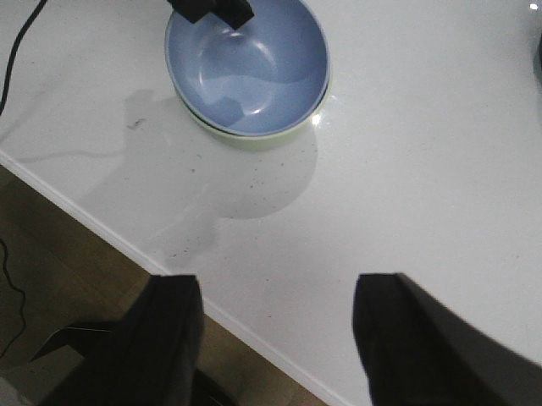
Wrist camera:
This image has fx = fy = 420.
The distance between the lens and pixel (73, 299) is 1.05 m.
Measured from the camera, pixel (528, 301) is 0.34 m away.
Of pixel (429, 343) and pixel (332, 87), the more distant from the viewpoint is pixel (332, 87).
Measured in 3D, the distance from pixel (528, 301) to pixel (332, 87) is 0.26 m.
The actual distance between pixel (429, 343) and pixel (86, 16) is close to 0.48 m.
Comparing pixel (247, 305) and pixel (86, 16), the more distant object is pixel (86, 16).
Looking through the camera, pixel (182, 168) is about 0.38 m away.
